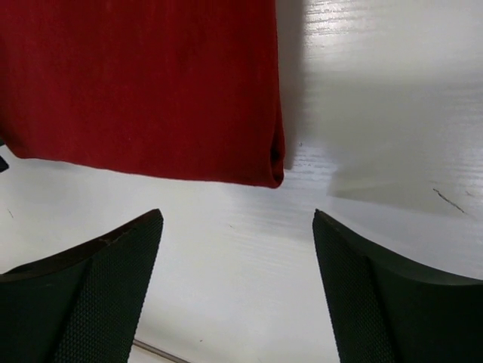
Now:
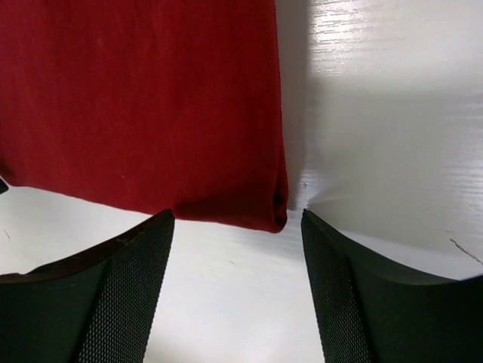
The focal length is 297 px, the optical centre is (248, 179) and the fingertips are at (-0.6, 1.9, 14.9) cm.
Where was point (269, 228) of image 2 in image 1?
[268, 184]
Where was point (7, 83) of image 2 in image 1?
[15, 52]
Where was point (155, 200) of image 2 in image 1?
[160, 161]
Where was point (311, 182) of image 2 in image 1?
[306, 141]
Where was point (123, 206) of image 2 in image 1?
[128, 170]
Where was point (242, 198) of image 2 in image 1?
[242, 153]
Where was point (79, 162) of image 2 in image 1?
[87, 126]
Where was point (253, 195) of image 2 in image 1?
[252, 150]
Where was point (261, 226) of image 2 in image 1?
[260, 182]
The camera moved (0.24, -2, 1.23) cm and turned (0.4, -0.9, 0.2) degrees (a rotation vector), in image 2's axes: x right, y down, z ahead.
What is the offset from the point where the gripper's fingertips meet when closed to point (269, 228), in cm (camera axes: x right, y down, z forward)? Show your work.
Match in image 1: (268, 184)
Lens distortion: small
Without the rotation = (268, 184) rotated by (-0.4, 0.9, -0.2) degrees = (273, 186)
Shift in y = 186 − 228 = -42 px
Pixels from centre = 186 − 179 = 7 px
Depth = (focal length × move down − pixels from centre × move ahead) / shift = (297 × (-2) − 7 × 1.23) / (-42) = (-594 − 8.61) / (-42) = -602.61 / (-42) = 14.3 cm
Right of the camera = (x − centre x) × depth / focal length = (269 − 248) × 14.3 / 297 = 1.0 cm
Down from the camera = (y − centre y) × depth / focal length = (228 − 179) × 14.3 / 297 = 2.4 cm
Offset = (right, down, depth) − fingertips = (1.0, 2.4, 14.3) − (-0.6, 1.9, 14.9) = (1.6, 0.5, -0.6) cm
If I closed now, would that point be between the fingertips? yes
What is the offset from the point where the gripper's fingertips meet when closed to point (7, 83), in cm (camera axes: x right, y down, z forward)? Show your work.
Match in image 1: (15, 52)
Lens distortion: small
Without the rotation = (15, 52) rotated by (-0.4, 0.9, -0.2) degrees = (23, 57)
Shift in y = 57 − 83 = -26 px
Pixels from centre = 57 − 179 = -122 px
Depth = (focal length × move down − pixels from centre × move ahead) / shift = (297 × (-2) − (-122) × 1.23) / (-26) = (-594 − (-150.06)) / (-26) = -443.94 / (-26) = 17.1 cm
Right of the camera ≈ -14.1 cm
Down from the camera ≈ -5.6 cm
Offset = (right, down, depth) − fingertips = (-14.1, -5.6, 17.1) − (-0.6, 1.9, 14.9) = (-13.5, -7.5, 2.2) cm
If I closed now, would that point be between the fingertips? no
